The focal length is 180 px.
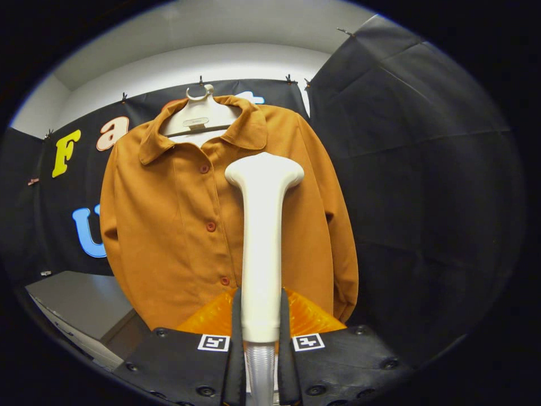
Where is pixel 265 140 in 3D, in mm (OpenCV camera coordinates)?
(-7, -120, 294)

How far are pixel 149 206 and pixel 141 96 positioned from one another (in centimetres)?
107.9

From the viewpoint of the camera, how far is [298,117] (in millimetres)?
338

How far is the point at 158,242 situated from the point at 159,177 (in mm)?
123

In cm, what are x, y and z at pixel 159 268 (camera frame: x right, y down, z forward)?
(-17.6, 11.8, 23.9)

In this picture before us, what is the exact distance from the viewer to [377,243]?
59.6cm

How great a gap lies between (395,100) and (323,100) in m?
0.536

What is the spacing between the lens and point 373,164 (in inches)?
24.43

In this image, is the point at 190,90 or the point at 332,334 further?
the point at 190,90

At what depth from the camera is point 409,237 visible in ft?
1.510

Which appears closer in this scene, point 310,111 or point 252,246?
point 252,246

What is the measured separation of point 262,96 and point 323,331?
1.191m

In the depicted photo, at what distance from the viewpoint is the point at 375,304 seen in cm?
54.2

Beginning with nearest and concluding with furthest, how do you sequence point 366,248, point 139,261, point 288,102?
point 139,261 < point 366,248 < point 288,102

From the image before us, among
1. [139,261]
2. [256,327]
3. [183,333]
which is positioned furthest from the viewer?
[139,261]

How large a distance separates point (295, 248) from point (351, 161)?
638 millimetres

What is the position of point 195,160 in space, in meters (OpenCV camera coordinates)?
(-0.118, -0.078, 0.270)

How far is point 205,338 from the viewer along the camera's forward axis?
57mm

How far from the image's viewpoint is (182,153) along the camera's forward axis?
0.268 m

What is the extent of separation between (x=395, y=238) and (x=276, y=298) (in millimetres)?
591

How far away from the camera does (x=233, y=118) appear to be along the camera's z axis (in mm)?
313

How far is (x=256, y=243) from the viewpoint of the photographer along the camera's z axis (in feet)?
0.447
